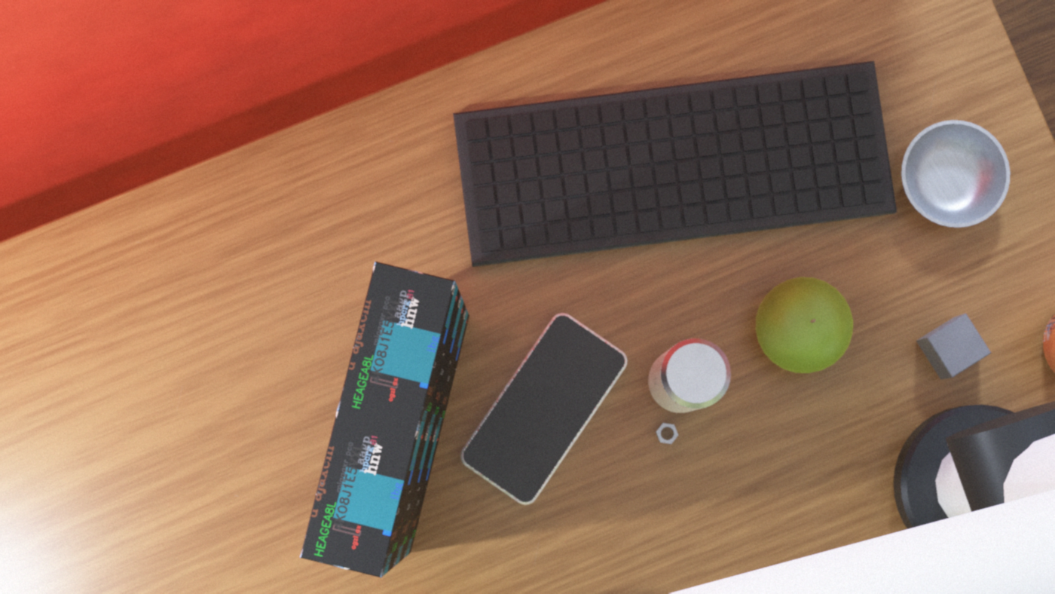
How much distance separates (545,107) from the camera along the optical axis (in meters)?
1.367

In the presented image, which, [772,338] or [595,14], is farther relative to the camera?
[595,14]

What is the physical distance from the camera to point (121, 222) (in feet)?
4.499

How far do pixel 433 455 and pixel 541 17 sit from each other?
51.5 centimetres

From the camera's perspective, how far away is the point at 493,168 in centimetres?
136.2

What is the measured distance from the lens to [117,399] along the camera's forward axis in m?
1.357

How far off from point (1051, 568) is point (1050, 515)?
27 mm

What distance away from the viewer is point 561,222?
1.357 metres

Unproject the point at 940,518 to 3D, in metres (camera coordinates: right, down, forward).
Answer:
(0.333, 0.178, 1.313)

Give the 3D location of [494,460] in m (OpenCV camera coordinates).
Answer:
(-0.027, 0.135, 1.344)

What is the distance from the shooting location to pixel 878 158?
136.3 cm

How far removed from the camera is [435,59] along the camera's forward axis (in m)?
1.624

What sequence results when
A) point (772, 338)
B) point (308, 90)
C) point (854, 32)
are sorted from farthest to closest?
point (308, 90) → point (854, 32) → point (772, 338)

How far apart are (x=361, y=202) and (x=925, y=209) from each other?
472 mm

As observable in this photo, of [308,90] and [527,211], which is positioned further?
[308,90]

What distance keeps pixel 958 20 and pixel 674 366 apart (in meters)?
0.419

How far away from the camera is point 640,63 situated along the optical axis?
4.544 ft
